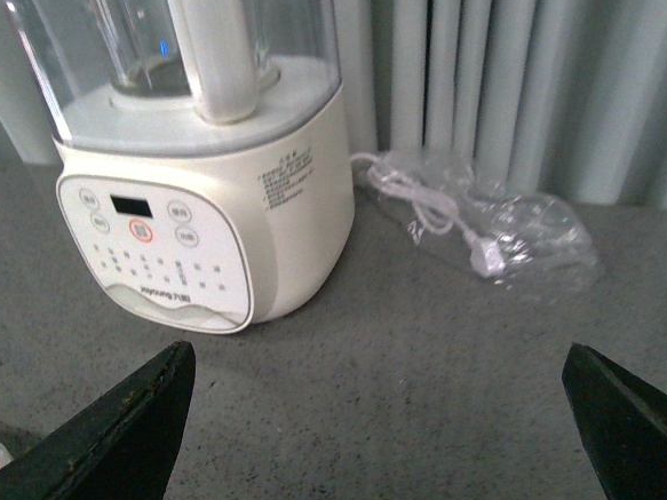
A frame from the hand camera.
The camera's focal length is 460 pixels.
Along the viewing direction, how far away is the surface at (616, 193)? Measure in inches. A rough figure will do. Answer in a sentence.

The surface at (616, 193) appears at a camera distance of 19 inches.

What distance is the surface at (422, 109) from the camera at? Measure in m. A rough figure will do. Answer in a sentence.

Seen from the camera, the surface at (422, 109) lies at a depth of 0.49 meters.

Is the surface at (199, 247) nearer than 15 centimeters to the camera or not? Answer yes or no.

No.

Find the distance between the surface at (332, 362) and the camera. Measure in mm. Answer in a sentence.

The estimated depth of the surface at (332, 362) from the camera is 346 millimeters.

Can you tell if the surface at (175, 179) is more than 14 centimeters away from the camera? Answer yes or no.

Yes.

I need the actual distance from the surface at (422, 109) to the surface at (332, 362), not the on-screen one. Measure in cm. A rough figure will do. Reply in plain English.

Straight-line distance, the surface at (422, 109) to the surface at (332, 362): 29 centimeters.

